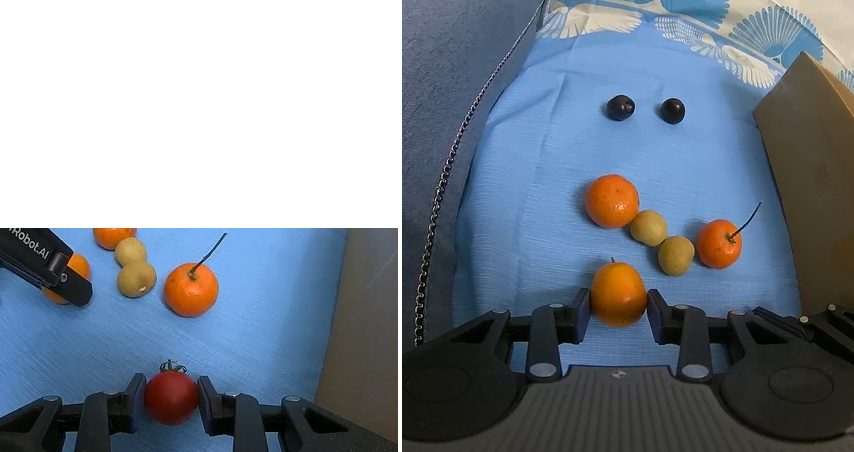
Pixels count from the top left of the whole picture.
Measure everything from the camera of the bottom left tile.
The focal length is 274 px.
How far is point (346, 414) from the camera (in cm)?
11.7
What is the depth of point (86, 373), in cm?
17.1
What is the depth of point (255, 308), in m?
0.210
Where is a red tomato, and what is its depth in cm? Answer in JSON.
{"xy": [170, 398], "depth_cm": 13.2}
